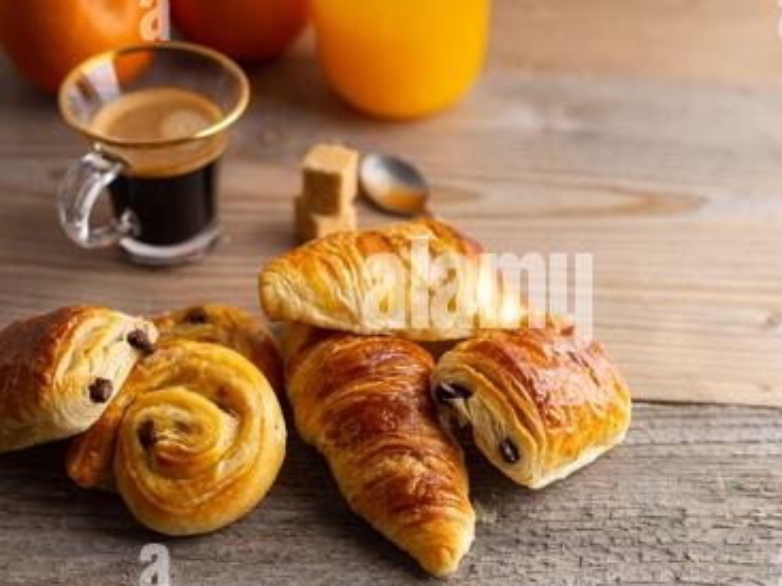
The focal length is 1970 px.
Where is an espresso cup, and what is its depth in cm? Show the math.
Position in the image: (150, 148)
Endpoints: (131, 258), (169, 43)
Apparent span = √((169 − 131)² + (258 − 43)²) = 218 px
True span ≈ 7.8 cm
Depth = focal length × true span / apparent span = 1970 × 7.8 / 218 = 70.5 cm
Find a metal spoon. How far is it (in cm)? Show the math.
Position in the image: (395, 186)
Endpoints: (361, 163), (431, 214)
Apparent span = √((431 − 361)² + (214 − 163)²) = 87 px
True span ≈ 3.3 cm
Depth = focal length × true span / apparent span = 1970 × 3.3 / 87 = 74.7 cm
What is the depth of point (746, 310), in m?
0.718
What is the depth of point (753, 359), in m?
0.697
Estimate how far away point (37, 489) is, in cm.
62.2
